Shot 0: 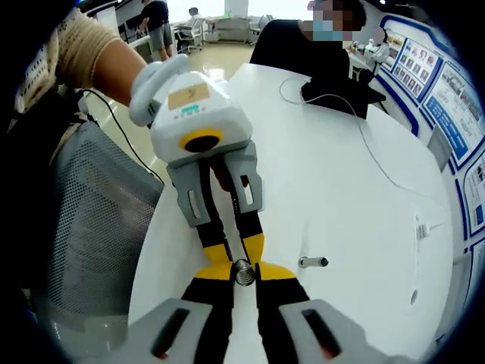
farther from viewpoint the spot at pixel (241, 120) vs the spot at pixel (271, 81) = the spot at pixel (271, 81)
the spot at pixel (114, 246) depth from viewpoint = 17cm
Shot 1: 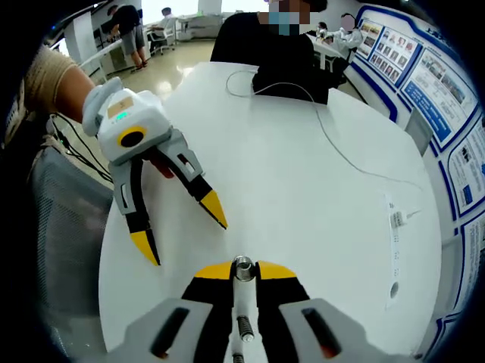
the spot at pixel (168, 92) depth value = 153cm
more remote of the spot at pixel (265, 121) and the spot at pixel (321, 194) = the spot at pixel (265, 121)
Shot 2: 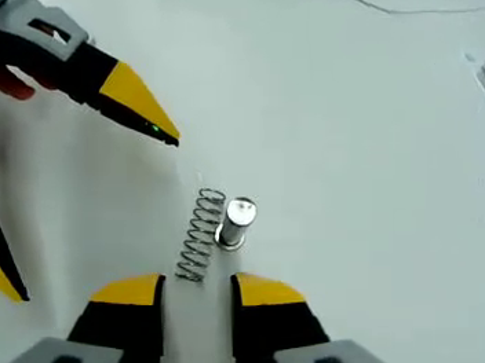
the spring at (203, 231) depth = 16cm
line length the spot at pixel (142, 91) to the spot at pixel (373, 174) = 16cm
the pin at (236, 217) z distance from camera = 11cm
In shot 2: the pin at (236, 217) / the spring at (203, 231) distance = 6cm
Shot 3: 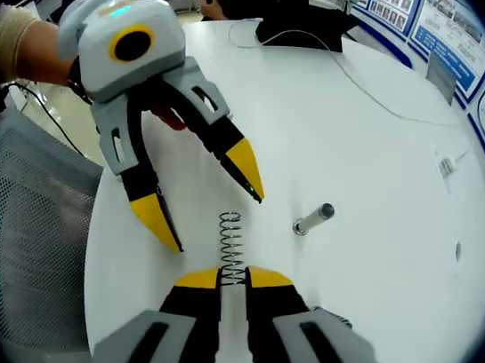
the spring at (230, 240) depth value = 16cm
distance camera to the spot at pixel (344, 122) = 24cm
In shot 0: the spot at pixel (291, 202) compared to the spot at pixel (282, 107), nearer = the spot at pixel (291, 202)
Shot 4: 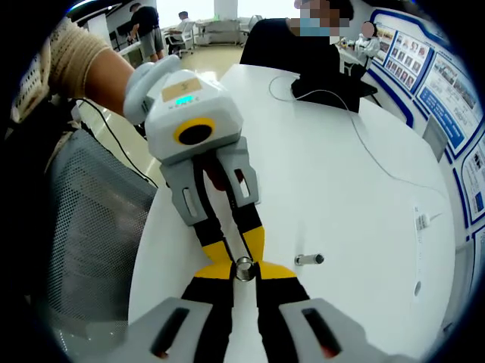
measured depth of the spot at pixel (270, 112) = 33cm
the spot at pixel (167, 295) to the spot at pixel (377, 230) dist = 35cm
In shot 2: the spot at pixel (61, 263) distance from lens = 14cm
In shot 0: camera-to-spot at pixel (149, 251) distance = 19cm
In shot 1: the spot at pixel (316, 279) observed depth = 20cm
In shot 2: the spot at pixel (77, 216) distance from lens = 15cm
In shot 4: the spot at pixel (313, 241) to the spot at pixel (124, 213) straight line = 29cm
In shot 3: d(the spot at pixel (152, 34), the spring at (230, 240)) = 17cm
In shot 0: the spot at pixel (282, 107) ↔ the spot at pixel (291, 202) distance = 24cm
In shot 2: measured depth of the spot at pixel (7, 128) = 17cm
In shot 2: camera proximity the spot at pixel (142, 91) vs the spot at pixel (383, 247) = the spot at pixel (142, 91)
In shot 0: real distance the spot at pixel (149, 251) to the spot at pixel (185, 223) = 7cm
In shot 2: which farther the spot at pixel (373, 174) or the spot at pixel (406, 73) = the spot at pixel (406, 73)
